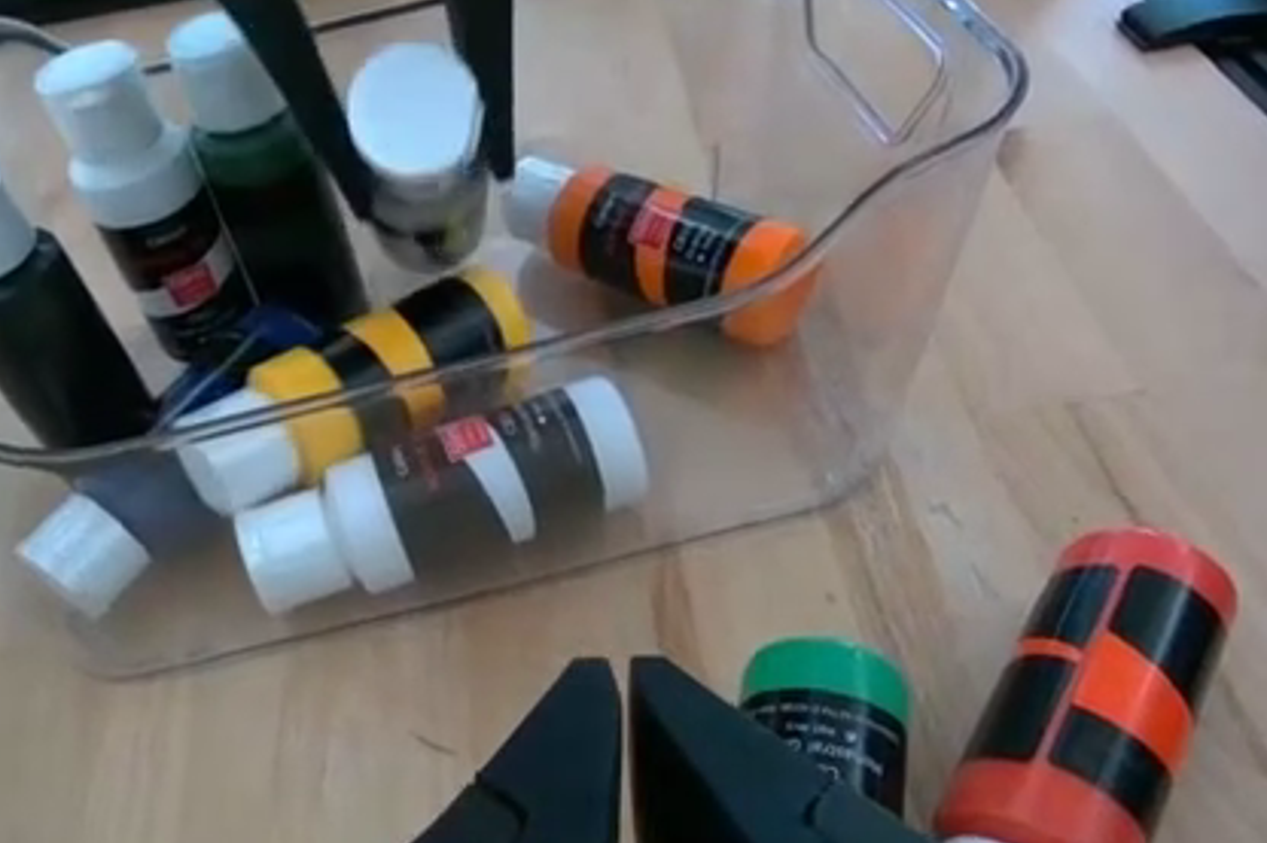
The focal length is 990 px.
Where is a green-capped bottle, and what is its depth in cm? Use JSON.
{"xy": [832, 716], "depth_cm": 18.9}
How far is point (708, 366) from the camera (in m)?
0.203
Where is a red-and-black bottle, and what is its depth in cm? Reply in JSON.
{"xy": [1088, 701], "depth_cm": 18.2}
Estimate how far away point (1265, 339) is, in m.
0.278
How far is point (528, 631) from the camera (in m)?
0.250
